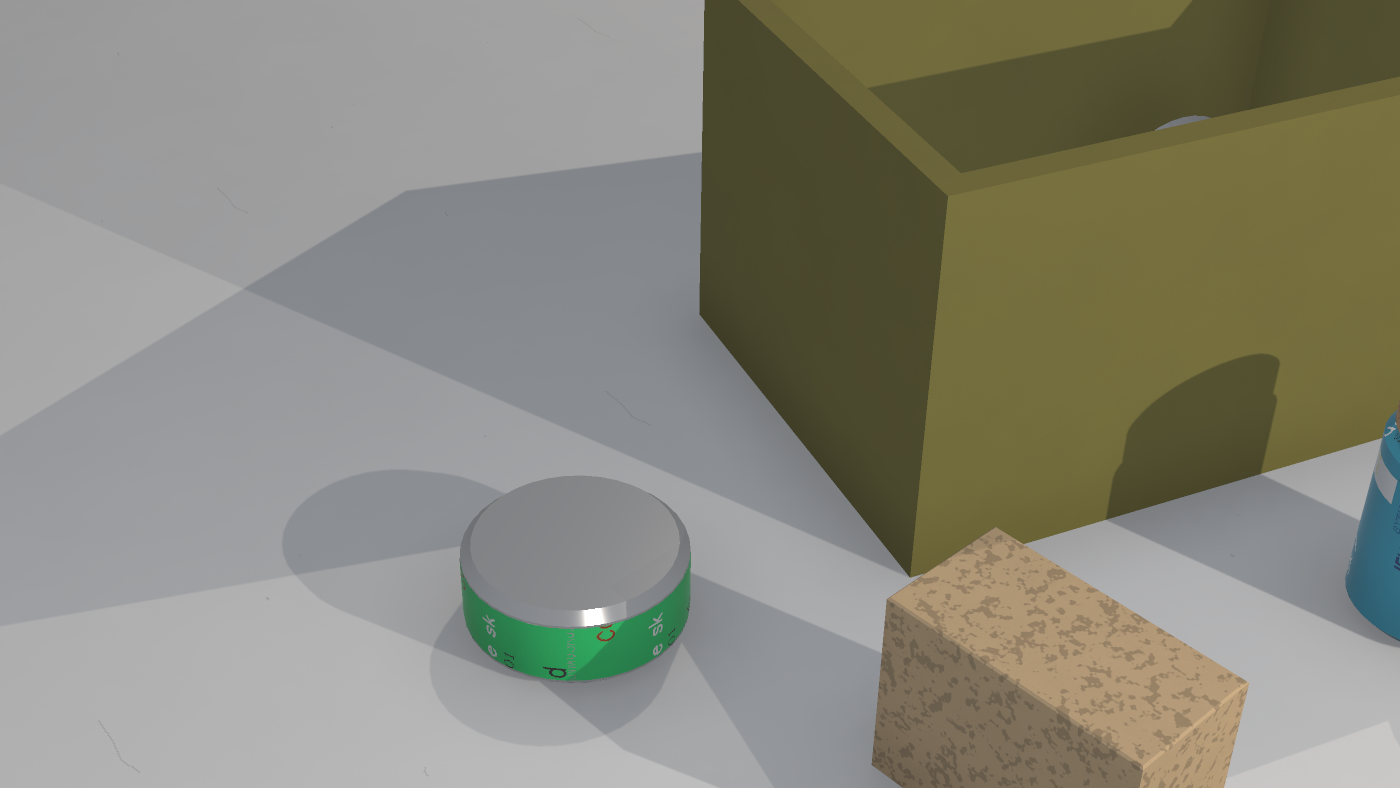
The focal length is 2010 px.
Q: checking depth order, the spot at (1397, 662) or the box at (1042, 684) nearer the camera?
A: The box at (1042, 684)
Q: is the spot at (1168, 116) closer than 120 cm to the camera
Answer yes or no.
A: Yes
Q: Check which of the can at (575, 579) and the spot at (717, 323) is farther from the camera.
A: The spot at (717, 323)
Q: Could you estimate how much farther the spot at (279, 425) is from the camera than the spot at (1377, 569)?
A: 11.1 cm
